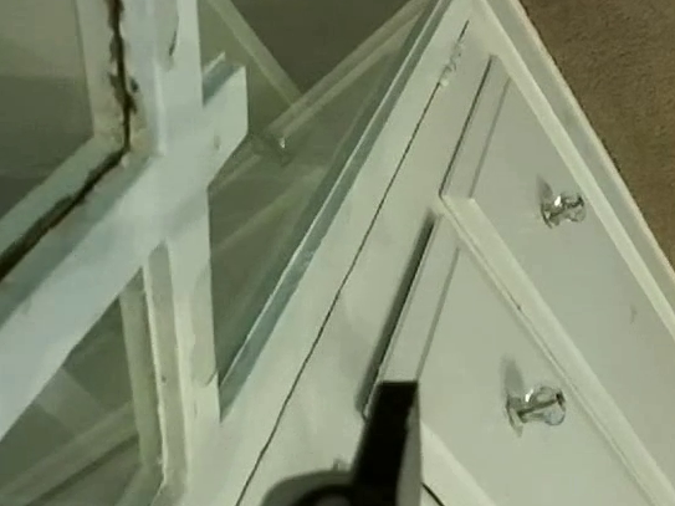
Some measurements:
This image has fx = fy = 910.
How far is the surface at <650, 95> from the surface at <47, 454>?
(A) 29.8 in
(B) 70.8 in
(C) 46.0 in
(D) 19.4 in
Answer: A
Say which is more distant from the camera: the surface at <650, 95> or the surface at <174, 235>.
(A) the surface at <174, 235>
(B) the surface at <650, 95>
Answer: B
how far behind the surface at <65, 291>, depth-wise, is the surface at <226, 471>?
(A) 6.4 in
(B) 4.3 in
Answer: A
